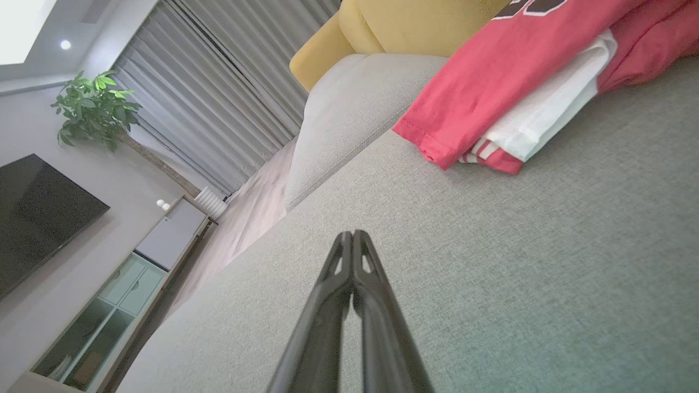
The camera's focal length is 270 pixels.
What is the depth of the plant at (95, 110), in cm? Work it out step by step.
Physical size: about 78.8 cm
Opposite edges: (63, 142), (119, 88)
Apparent size = sqrt((119 - 63)^2 + (142 - 88)^2) = 78 px
Distance from the camera = focal length * physical size / apparent size = 270 * 78.8 / 78 = 272.8 cm
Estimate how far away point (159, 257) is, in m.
2.28
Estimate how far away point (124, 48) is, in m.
3.03
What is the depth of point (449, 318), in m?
0.16
